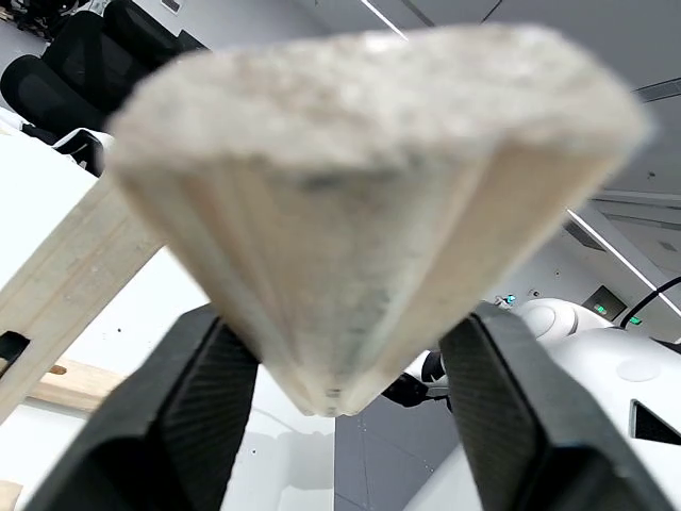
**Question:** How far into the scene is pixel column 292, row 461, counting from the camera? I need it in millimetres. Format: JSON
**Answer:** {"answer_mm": 378}

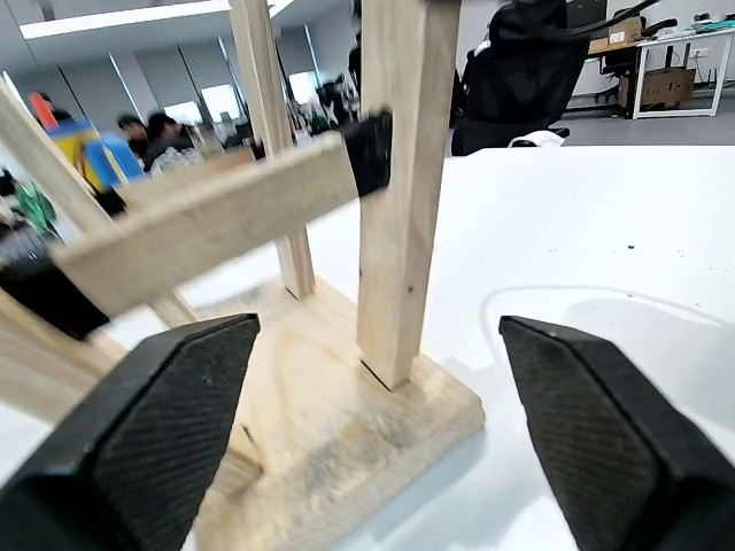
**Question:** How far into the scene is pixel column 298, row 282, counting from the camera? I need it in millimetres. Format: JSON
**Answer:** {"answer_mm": 311}

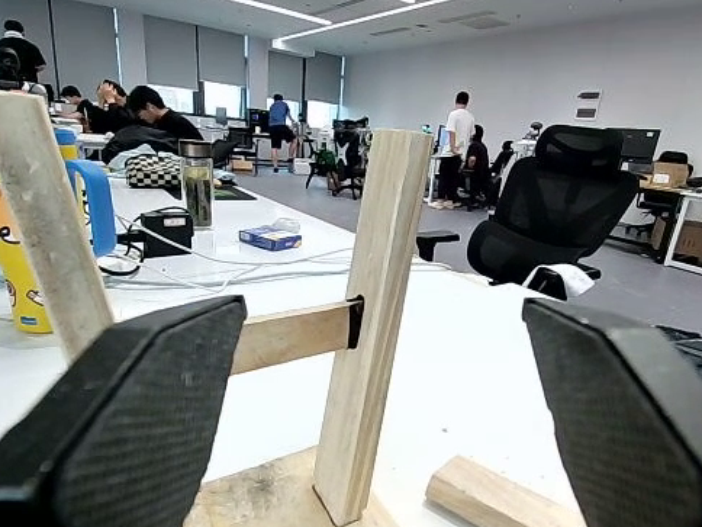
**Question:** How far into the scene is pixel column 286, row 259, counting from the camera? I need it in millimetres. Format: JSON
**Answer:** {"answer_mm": 814}

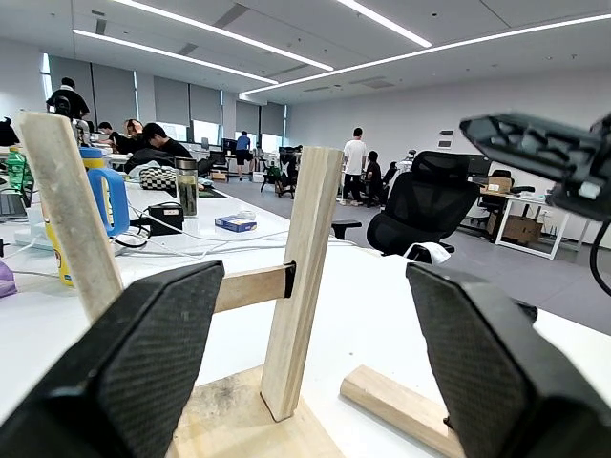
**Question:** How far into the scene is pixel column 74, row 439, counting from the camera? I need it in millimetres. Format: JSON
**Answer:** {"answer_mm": 45}

